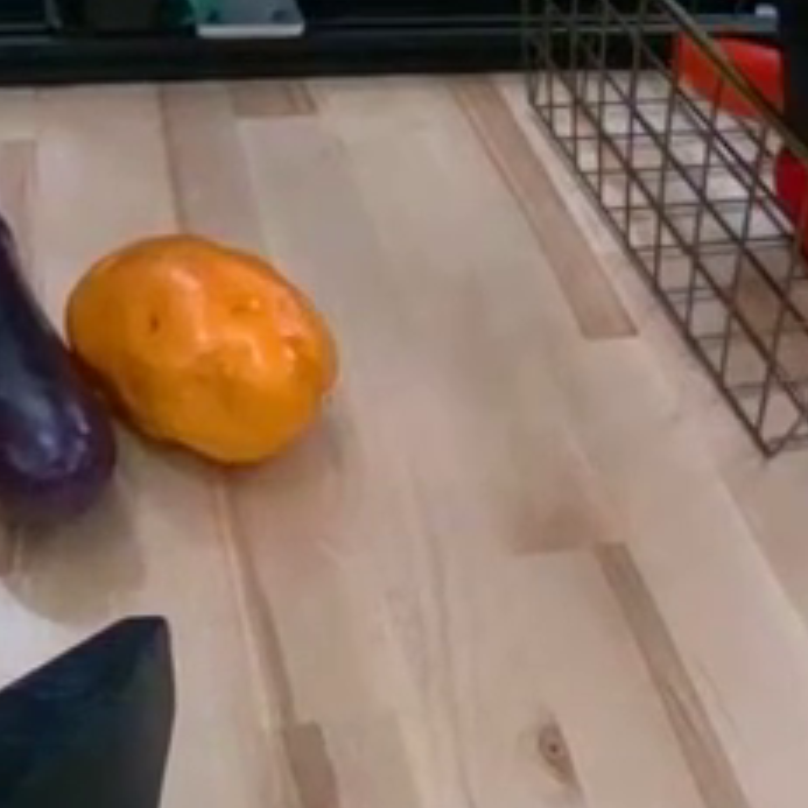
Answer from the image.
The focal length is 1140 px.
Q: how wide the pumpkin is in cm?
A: 8.3 centimeters
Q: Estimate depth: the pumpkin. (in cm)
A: 33.7 centimeters
